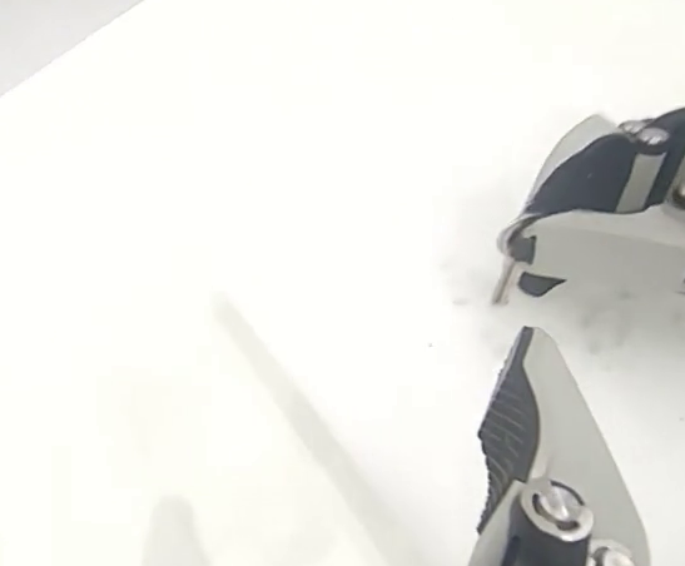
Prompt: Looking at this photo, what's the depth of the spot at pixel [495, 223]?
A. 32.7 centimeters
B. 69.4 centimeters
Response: A.

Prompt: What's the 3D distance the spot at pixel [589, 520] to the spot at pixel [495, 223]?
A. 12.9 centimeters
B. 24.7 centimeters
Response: B.

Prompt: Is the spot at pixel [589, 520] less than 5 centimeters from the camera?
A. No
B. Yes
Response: A.

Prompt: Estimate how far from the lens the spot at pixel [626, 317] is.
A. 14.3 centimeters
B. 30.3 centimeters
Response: B.

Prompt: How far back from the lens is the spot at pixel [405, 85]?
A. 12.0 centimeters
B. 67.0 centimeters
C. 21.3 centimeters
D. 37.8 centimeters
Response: D.

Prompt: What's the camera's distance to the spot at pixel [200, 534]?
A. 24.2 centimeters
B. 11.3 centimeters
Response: A.

